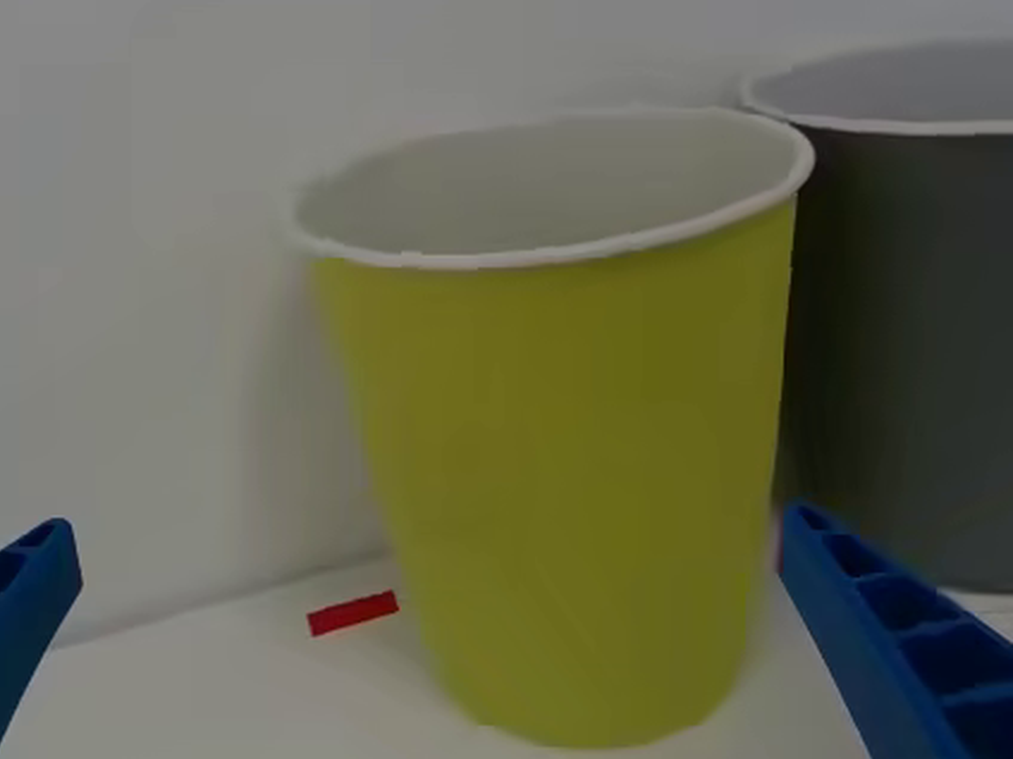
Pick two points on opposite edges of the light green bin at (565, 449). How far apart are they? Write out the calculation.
True span ≈ 28.2 cm
Opposite edges: (545, 124), (614, 745)
Span in pixels = √((614 - 545)² + (745 - 124)²) = 625 px
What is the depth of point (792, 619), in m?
0.44
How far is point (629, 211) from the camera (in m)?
0.46
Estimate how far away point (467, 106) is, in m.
0.47
